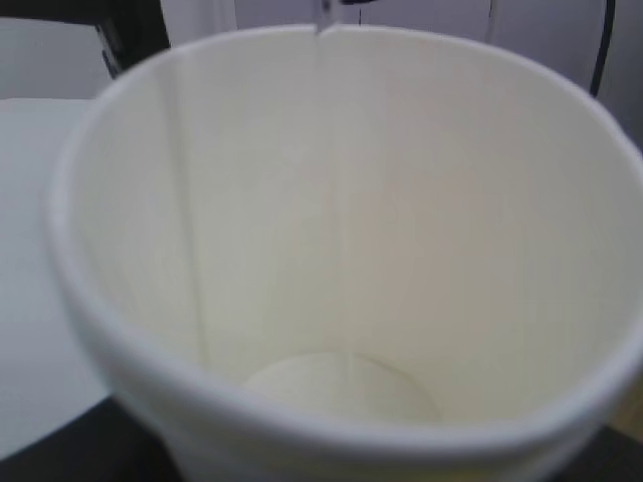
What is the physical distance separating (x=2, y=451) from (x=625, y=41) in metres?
0.844

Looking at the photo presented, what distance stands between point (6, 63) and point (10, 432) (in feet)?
1.752

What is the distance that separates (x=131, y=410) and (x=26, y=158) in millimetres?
478

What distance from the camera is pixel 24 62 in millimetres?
610

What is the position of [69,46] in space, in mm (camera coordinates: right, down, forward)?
(-305, -216, 604)

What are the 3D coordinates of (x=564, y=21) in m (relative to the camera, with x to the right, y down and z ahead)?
(0.355, -0.297, 0.730)

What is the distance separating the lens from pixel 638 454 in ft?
0.214

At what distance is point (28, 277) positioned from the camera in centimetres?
32.6

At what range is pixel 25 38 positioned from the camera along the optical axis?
596 millimetres

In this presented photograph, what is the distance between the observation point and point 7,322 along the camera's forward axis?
0.956 ft

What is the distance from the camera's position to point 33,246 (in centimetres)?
35.5

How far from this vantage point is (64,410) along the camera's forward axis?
243 mm

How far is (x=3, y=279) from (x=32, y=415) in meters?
0.121

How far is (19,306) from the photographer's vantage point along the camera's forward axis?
0.994 feet

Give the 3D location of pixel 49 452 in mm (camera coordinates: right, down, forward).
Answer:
(-37, 31, 68)

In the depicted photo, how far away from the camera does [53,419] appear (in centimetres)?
23.8

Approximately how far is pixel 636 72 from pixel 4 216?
815 mm
